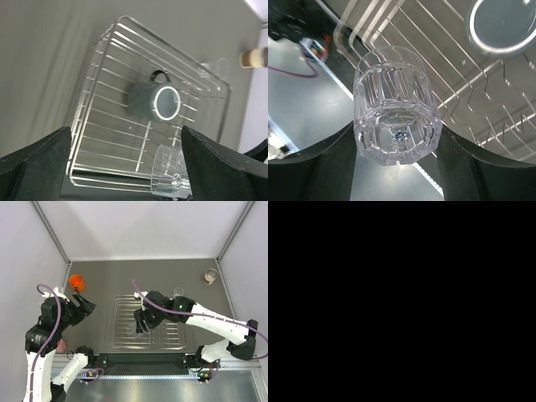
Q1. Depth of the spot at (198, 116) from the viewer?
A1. Around 27 inches.

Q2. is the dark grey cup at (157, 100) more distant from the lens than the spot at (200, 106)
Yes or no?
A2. No.

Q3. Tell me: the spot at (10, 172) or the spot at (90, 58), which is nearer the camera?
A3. The spot at (10, 172).

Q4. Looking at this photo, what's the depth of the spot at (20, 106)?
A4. Around 15 inches.

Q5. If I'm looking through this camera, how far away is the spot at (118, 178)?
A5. Around 20 inches.

